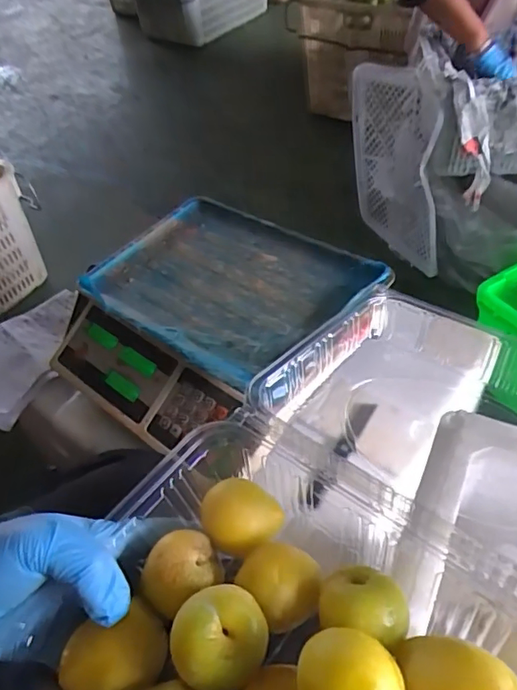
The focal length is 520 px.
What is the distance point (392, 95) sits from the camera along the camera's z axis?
1.08 metres

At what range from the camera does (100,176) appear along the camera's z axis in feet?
5.78

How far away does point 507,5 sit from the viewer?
1.07m

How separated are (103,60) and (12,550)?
276.1 centimetres

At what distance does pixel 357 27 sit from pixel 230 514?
1.83 meters

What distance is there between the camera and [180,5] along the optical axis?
7.954 feet

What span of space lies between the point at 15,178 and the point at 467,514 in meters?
1.21

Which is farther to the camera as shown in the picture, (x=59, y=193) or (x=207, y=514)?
(x=59, y=193)

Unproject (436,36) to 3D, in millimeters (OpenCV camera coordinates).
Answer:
(370, -642, 1091)

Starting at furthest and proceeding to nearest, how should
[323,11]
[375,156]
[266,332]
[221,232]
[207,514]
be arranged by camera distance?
[323,11]
[375,156]
[221,232]
[266,332]
[207,514]

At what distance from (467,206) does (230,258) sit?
602 mm

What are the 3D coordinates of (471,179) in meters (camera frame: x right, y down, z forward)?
(0.413, -0.321, 1.013)

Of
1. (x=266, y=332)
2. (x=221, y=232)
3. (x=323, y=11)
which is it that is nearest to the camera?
(x=266, y=332)

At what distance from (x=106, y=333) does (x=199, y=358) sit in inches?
6.69

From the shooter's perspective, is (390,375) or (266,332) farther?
(390,375)

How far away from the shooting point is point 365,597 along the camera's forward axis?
9.66 inches

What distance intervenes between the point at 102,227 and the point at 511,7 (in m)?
1.24

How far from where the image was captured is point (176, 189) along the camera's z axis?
1634 millimetres

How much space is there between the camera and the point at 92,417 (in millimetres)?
677

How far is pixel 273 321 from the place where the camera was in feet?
2.03

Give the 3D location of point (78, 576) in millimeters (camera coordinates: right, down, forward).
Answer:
(-85, 109, 247)

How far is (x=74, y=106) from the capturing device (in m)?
2.21

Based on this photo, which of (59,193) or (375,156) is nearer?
(375,156)
